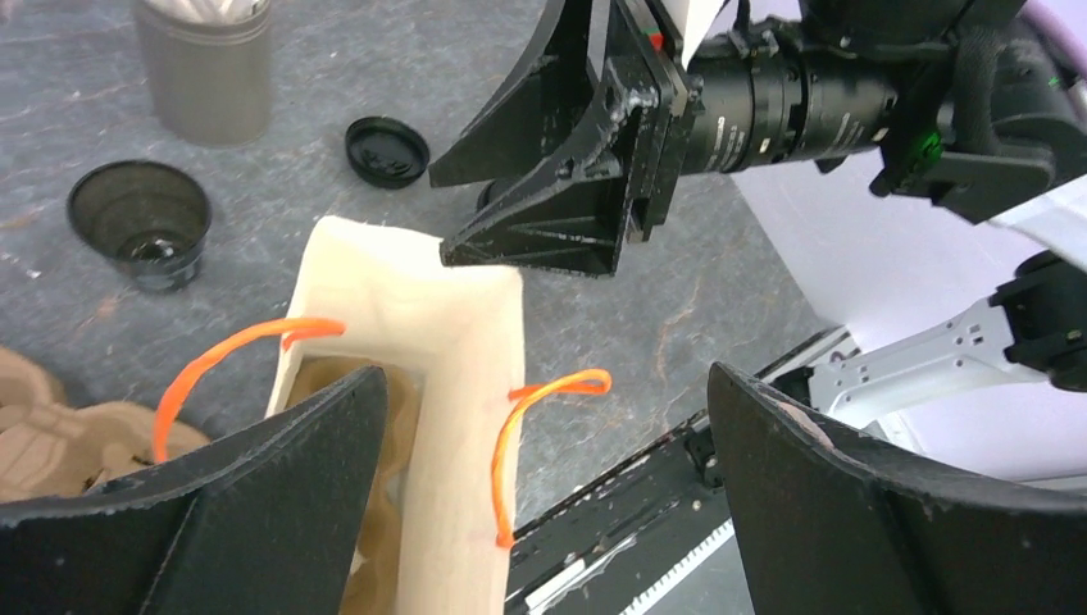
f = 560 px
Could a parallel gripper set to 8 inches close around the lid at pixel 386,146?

Yes

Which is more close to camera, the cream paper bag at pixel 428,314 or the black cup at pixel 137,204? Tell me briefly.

The cream paper bag, I think.

